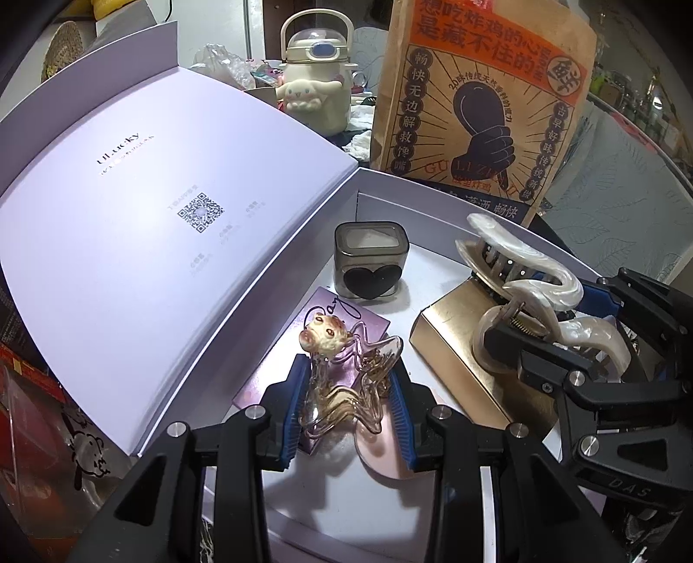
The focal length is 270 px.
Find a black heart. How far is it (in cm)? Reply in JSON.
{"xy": [372, 282], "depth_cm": 16.1}
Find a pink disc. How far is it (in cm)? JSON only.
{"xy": [381, 451], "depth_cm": 10.8}
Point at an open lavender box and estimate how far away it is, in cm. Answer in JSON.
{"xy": [381, 186], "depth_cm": 18.4}
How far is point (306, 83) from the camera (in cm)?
24.3
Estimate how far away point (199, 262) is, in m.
0.109
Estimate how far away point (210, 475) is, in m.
0.092
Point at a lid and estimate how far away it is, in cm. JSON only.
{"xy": [152, 243], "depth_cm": 10.1}
